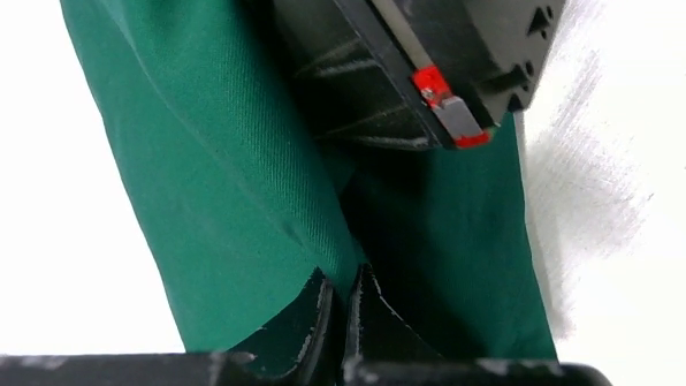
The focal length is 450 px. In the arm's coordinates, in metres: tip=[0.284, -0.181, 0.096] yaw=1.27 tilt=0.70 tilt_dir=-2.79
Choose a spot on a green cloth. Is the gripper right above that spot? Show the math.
Green cloth: at (223, 234)
Spot straight below the gripper: (398, 233)
Error right in the image: about -0.084 m
Error up in the image: about -0.012 m
Image right, in the arm's axes = (cos(yaw), sin(yaw)) = (cos(1.27), sin(1.27)) = (0.296, 0.955)
Image up, in the arm's axes = (-sin(yaw), cos(yaw)) = (-0.955, 0.296)
Move = error right * image right + error up * image up = -0.084 * (0.296, 0.955) + (-0.012) * (-0.955, 0.296) = (-0.013, -0.084) m
New position = tip + move = (0.284, -0.181) + (-0.013, -0.084) = (0.271, -0.265) m
Length of the move = sqrt((-0.013)^2 + (-0.084)^2) = 0.085 m
Lined up (within 0.02 m)? 0.085 >= 0.02, so no
